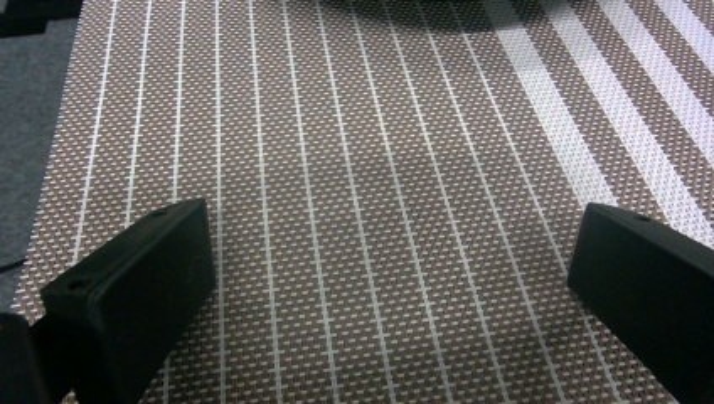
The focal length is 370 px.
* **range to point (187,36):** 5.3in
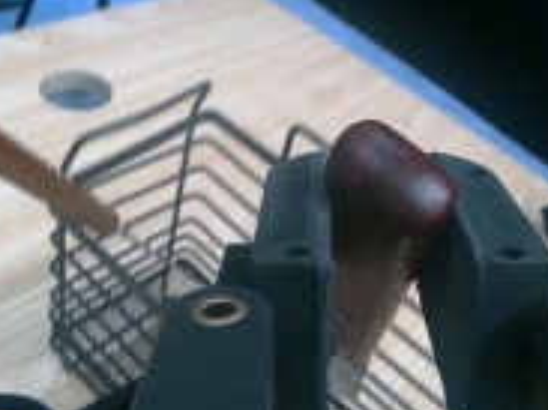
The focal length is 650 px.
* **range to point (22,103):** 17.8in
